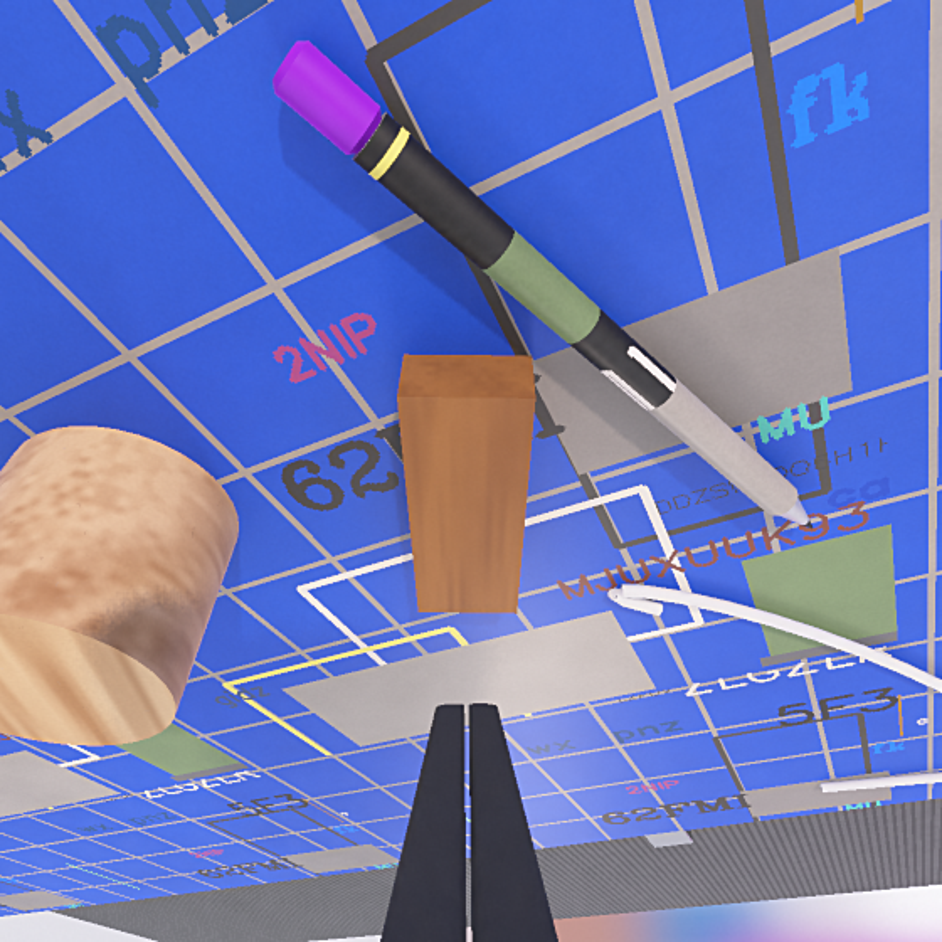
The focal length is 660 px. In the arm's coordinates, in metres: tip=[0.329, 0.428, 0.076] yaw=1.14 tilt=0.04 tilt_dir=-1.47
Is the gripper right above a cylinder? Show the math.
Cylinder: pixel (105, 582)
Where the gripper would land: (470, 567)
Error right in the picture ≈ -0.061 m
Error up in the picture ≈ 0.023 m (measured parallel to the ground, though from here the point appears below the landing spot)
Picture right, in the arm's axes = (cos(yaw), sin(yaw)) = (cos(1.14), sin(1.14)) = (0.418, 0.909)
Picture up, in the arm's axes = (-sin(yaw), cos(yaw)) = (-0.909, 0.418)
Move = error right × picture right + error up × picture up = -0.061 × (0.418, 0.909) + 0.023 × (-0.909, 0.418) = (-0.046, -0.046) m
Target = tip + move = (0.329, 0.428) + (-0.046, -0.046) = (0.283, 0.382) m
Length of the move = √((-0.046)² + (-0.046)²) = 0.065 m
Lined up (within 0.02 m)? 0.065 ≥ 0.02, so no
